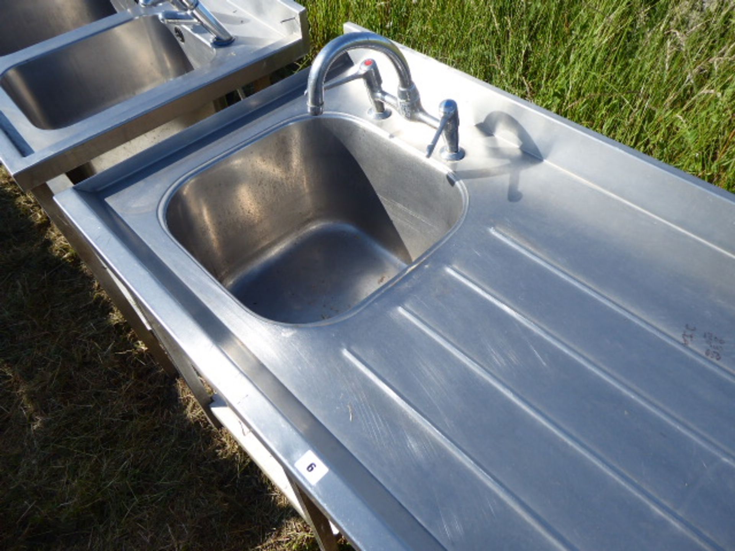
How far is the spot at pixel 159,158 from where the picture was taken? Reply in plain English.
1.24 m, roughly.
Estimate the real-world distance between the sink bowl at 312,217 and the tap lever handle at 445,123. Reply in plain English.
Roughly 0.36 m.
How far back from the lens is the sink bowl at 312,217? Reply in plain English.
The sink bowl at 312,217 sits about 1.42 m away.
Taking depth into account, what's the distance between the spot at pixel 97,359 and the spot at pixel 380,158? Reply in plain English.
Looks like 0.87 m.
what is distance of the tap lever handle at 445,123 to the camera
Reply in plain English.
1.15 m from the camera.
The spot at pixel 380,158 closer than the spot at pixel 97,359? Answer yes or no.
yes
